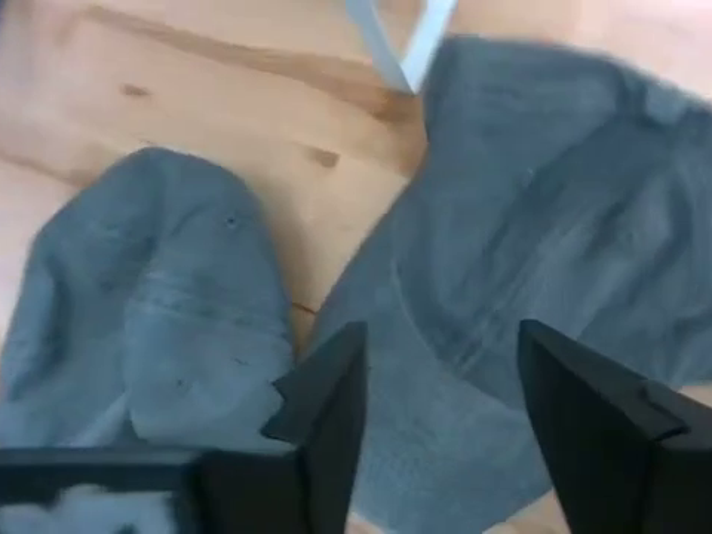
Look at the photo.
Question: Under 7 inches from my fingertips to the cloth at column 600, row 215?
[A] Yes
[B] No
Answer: A

